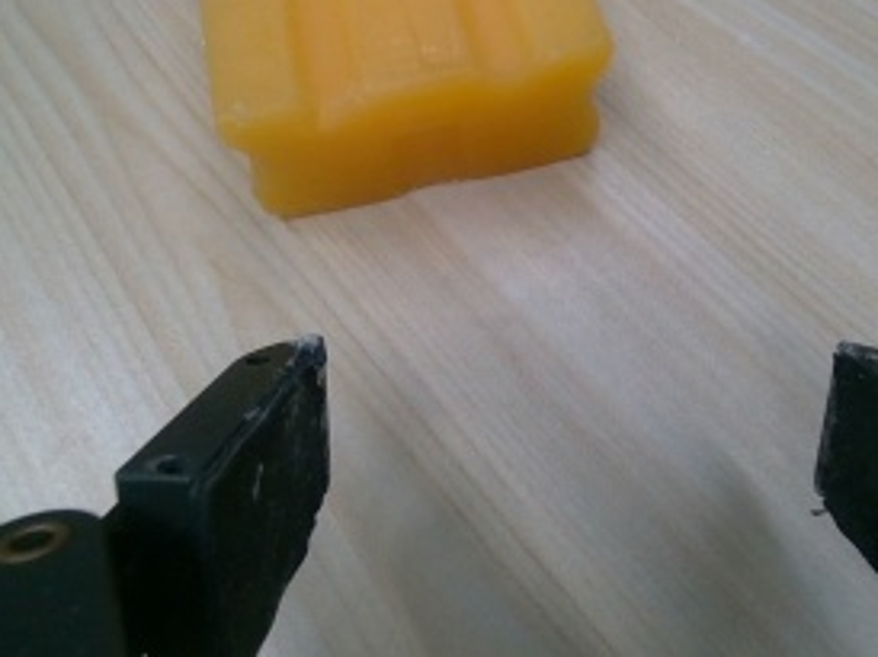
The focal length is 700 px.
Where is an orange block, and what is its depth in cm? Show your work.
Position in the image: (408, 56)
Edges: (213, 78), (597, 78)
Size in pixels = 597 - 213 = 384 px
Physical size ≈ 6.8 cm
Distance = focal length × physical size / size in pixels = 700 × 6.8 / 384 = 12.4 cm
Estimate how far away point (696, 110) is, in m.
0.15
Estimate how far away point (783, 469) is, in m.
0.12
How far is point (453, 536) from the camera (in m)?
0.12
